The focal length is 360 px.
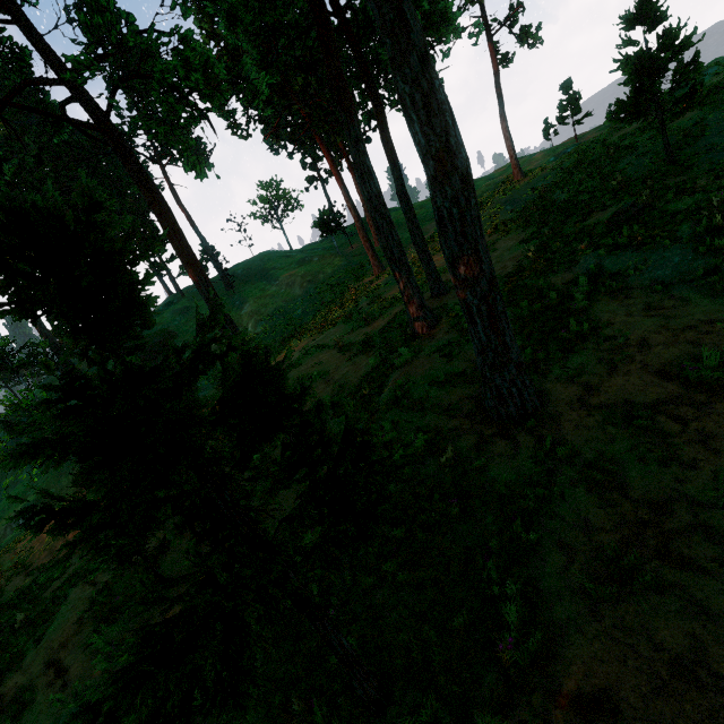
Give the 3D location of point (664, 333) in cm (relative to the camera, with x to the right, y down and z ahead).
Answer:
(655, -62, 783)

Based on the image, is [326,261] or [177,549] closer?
[177,549]

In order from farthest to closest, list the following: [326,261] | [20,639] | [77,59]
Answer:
1. [326,261]
2. [20,639]
3. [77,59]

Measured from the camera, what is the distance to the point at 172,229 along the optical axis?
10.1m

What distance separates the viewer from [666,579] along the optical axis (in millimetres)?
4152

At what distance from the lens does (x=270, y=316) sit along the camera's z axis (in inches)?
1485

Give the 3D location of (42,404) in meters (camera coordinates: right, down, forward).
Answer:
(-1.90, 0.25, 2.15)

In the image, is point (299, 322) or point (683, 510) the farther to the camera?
point (299, 322)

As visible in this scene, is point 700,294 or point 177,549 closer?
point 700,294

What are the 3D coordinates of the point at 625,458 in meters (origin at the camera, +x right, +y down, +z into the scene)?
(4.12, 1.52, 5.68)

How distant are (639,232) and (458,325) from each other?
19.7 ft

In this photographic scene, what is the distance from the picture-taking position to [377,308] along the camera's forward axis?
23.0 meters

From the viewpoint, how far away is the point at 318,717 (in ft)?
14.1

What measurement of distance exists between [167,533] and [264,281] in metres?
46.5

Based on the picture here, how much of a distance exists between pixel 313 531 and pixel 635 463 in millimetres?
5647

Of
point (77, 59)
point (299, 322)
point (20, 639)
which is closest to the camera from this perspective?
point (77, 59)

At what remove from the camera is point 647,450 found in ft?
18.5

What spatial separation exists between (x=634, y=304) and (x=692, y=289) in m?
1.16

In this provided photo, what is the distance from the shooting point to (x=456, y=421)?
25.9ft

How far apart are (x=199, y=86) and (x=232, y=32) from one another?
10353 millimetres

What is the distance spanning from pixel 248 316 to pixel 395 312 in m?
23.9

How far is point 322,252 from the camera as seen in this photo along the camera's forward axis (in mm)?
52438

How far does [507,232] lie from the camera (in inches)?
903
